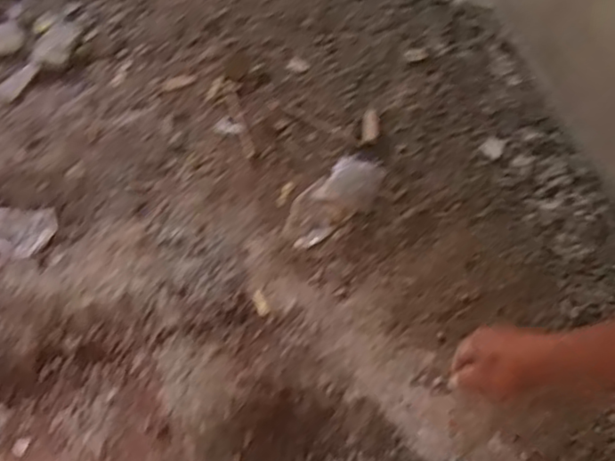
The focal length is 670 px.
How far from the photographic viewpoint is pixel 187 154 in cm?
154.8

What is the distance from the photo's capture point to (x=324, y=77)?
1.608m

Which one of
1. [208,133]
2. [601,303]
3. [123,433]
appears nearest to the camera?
[123,433]

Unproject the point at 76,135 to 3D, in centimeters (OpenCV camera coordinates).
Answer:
(-53.5, -22.0, 152.6)

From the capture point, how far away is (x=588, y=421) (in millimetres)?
1295

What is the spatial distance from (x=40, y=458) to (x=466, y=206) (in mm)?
1008

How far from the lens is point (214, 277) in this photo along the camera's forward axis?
138.8cm

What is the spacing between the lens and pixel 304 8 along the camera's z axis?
172.2 centimetres

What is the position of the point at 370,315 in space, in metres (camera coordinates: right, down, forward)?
(0.128, 0.173, 1.370)

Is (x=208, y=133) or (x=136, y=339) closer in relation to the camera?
(x=136, y=339)

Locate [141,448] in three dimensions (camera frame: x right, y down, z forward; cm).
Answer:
(-29.6, 38.9, 118.3)

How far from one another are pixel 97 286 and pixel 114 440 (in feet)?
1.074

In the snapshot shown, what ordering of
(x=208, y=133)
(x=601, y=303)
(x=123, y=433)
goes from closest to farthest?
(x=123, y=433) < (x=601, y=303) < (x=208, y=133)

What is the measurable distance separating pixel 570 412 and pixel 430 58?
836mm

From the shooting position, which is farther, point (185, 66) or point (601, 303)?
point (185, 66)

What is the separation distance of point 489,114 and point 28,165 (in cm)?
105.4

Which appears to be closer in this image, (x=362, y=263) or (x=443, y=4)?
(x=362, y=263)

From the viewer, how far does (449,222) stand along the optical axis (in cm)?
146.4

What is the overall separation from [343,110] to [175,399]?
0.724 meters

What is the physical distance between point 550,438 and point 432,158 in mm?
622

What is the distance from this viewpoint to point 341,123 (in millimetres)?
1512

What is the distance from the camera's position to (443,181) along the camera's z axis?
150.5 cm

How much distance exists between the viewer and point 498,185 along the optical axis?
4.927 feet
